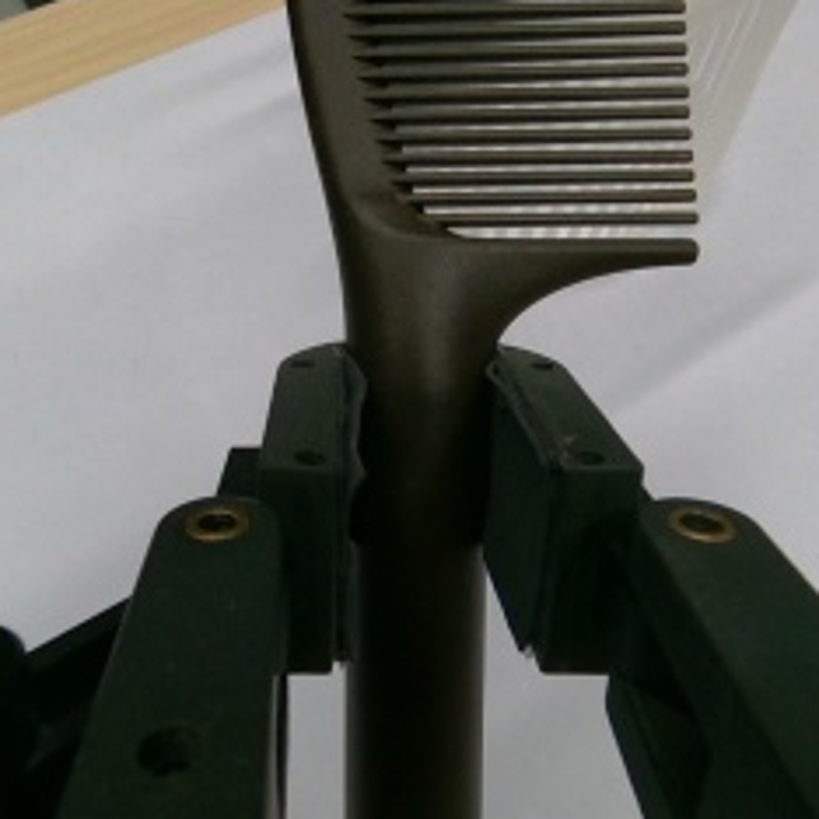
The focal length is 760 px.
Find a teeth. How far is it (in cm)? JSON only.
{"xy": [526, 85], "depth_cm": 10.2}
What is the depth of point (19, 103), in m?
0.321
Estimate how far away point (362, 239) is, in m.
0.099
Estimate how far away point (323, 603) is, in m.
0.080
